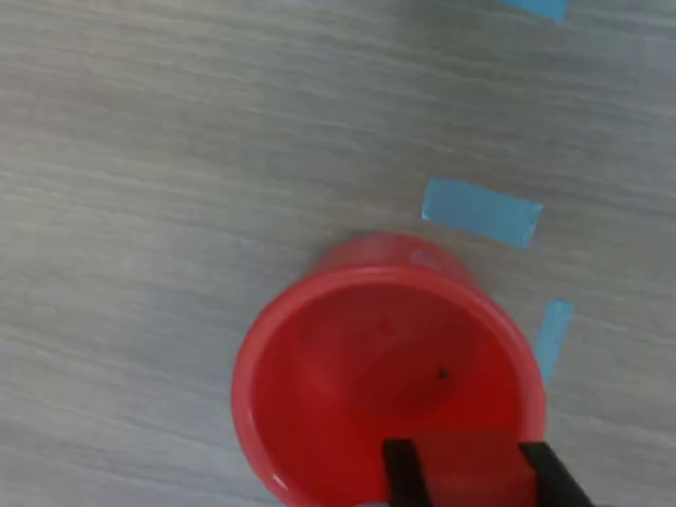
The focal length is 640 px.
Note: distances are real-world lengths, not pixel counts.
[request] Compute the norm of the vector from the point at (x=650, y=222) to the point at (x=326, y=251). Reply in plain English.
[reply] ~124 mm
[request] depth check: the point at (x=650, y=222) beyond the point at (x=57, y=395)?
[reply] no
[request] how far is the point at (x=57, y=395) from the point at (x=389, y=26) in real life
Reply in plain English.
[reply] About 214 mm.
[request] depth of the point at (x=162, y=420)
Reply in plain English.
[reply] About 293 mm.
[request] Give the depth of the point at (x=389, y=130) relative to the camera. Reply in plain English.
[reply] That's 247 mm.
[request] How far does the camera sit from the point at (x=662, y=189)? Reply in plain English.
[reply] Depth: 243 mm.
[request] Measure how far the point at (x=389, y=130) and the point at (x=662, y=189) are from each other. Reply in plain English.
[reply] approx 104 mm
